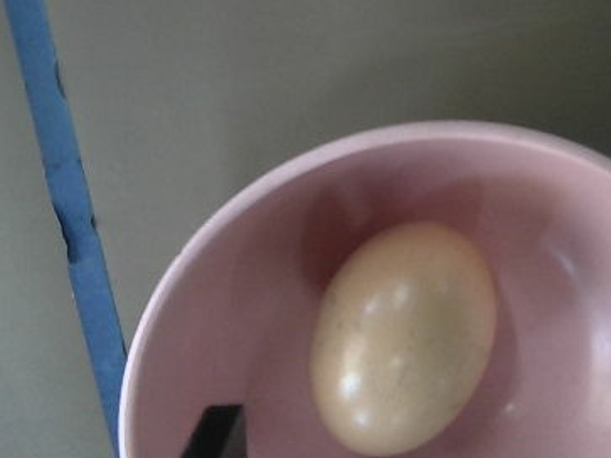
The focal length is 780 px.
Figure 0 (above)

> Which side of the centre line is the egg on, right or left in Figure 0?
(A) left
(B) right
B
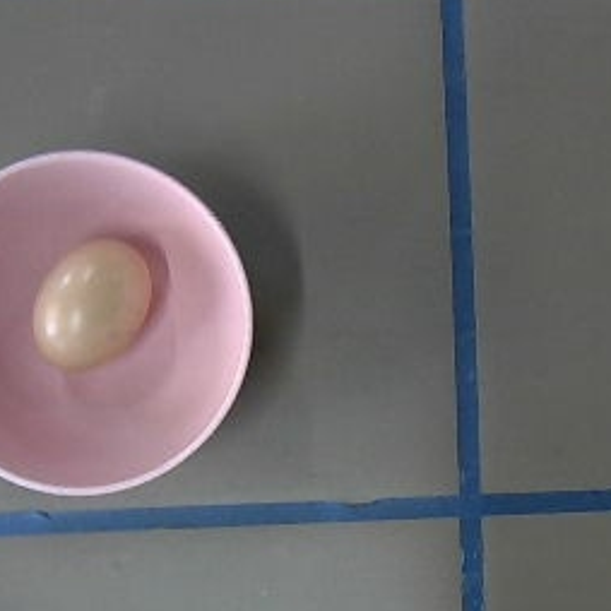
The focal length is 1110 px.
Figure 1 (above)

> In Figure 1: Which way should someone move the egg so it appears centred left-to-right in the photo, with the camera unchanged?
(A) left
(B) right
B
